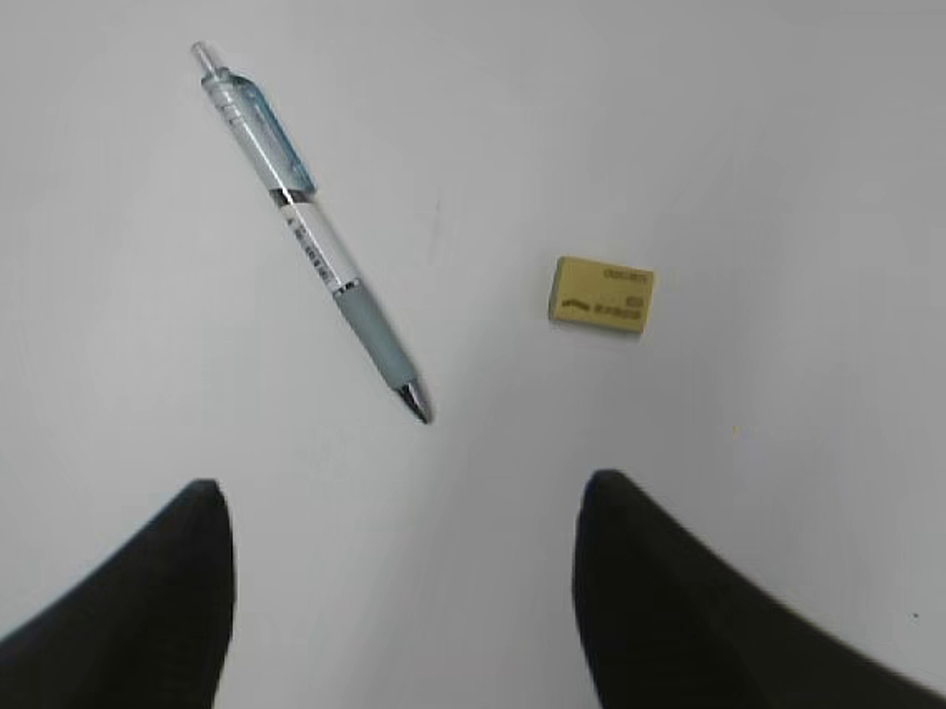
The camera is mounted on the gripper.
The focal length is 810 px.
Approach-axis distance from fingertips to the pen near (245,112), please.
7.2 inches.
Aligning with the pen. Lateral correction? Vertical correction?
2.0 inches to the left / 1.5 inches up.
